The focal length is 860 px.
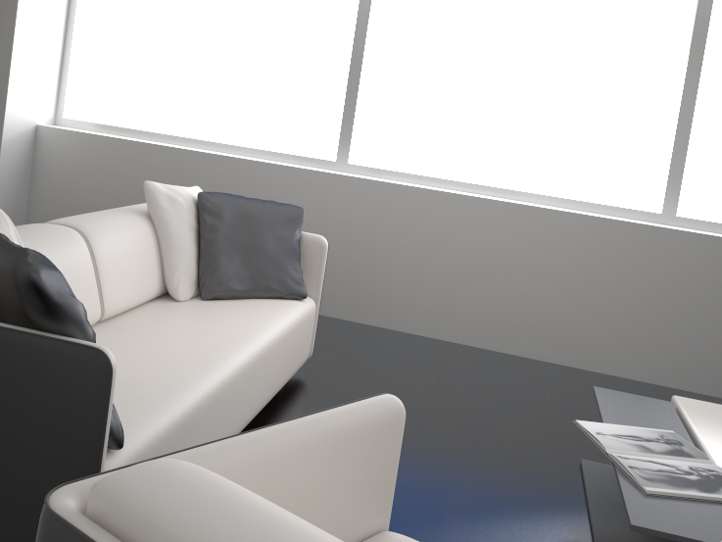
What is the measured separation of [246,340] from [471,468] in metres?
0.98

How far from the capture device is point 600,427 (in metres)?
3.00

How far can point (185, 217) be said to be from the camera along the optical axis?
370cm

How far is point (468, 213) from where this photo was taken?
5.05 m

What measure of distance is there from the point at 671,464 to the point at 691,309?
231cm

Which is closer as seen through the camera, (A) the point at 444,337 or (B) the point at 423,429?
(B) the point at 423,429

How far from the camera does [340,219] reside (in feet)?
17.1

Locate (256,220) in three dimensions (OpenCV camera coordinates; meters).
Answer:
(-0.47, -0.23, 3.89)

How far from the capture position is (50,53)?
5.55 metres

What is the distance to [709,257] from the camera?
4.80 metres

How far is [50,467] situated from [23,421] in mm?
117

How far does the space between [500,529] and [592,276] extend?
7.76ft

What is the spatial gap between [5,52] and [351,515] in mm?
4411

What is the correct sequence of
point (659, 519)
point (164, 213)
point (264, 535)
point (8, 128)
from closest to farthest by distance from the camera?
1. point (264, 535)
2. point (659, 519)
3. point (164, 213)
4. point (8, 128)

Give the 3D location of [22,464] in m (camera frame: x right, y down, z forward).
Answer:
(-0.76, 0.43, 1.97)

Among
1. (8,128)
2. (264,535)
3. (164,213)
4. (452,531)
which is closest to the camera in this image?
(264,535)

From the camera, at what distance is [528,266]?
5018 millimetres

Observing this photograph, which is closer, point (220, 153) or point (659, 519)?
point (659, 519)

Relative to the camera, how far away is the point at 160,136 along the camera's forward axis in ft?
18.5

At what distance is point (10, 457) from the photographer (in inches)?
77.7

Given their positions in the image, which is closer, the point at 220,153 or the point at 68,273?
the point at 68,273

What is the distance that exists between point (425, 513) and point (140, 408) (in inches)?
41.9

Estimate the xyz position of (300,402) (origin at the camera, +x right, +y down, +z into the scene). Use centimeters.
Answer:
(-26, 55, 376)
